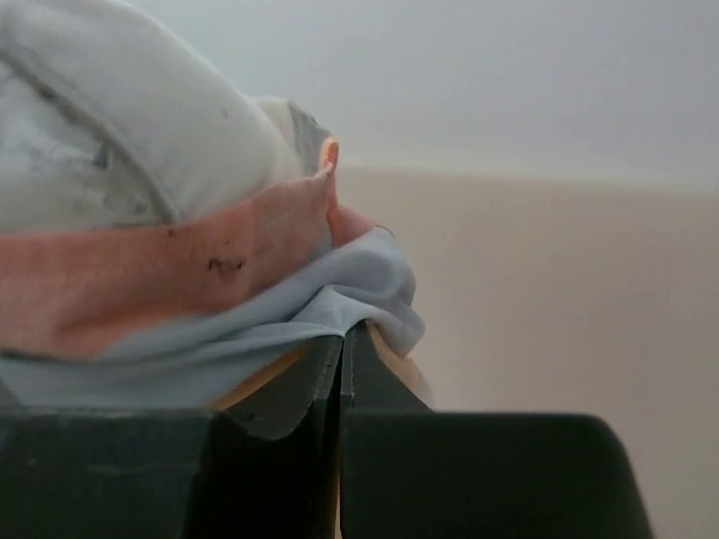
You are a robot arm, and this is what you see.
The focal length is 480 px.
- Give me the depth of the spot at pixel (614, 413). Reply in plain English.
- The spot at pixel (614, 413) lies at roughly 59 centimetres from the camera.
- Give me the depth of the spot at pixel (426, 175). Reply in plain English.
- The spot at pixel (426, 175) lies at roughly 66 centimetres from the camera.
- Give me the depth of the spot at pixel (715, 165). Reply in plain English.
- The spot at pixel (715, 165) lies at roughly 48 centimetres from the camera.
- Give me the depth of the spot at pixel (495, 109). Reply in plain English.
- The spot at pixel (495, 109) lies at roughly 60 centimetres from the camera.
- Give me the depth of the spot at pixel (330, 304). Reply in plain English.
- The spot at pixel (330, 304) lies at roughly 13 centimetres from the camera.
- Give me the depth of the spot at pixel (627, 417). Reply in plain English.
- The spot at pixel (627, 417) lies at roughly 58 centimetres from the camera.
